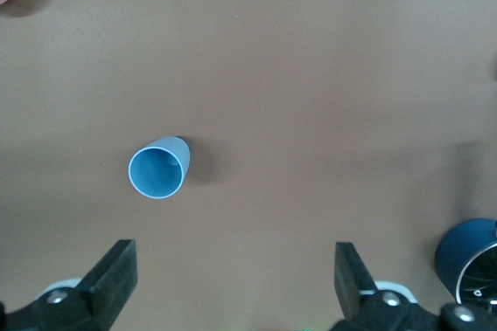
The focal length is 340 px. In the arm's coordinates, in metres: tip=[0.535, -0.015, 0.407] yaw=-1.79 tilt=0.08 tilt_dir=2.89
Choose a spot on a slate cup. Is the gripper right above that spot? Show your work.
Slate cup: at (158, 168)
Going straight down, the gripper lands at: (252, 116)
Offset right in the image ≈ -0.153 m
Offset up in the image ≈ -0.078 m
Image right, in the arm's axes = (cos(yaw), sin(yaw)) = (cos(-1.79), sin(-1.79)) = (-0.217, -0.976)
Image up, in the arm's axes = (-sin(yaw), cos(yaw)) = (0.976, -0.217)
Move = offset right * image right + offset up * image up = -0.153 * (-0.217, -0.976) + (-0.078) * (0.976, -0.217) = (-0.043, 0.166) m
Goal = tip + move = (0.535, -0.015) + (-0.043, 0.166) = (0.492, 0.151) m
Distance to move = sqrt((-0.043)^2 + 0.166^2) = 0.171 m
Lined up (within 0.02 m)? 0.171 >= 0.02, so no
